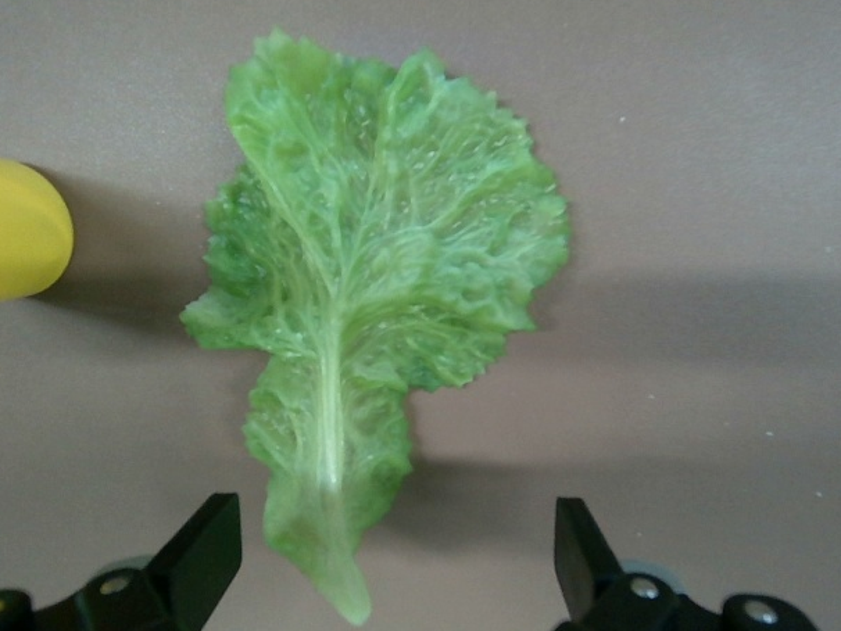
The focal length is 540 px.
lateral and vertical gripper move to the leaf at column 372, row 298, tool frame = left by 9mm and up by 64mm
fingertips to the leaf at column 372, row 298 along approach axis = 7mm
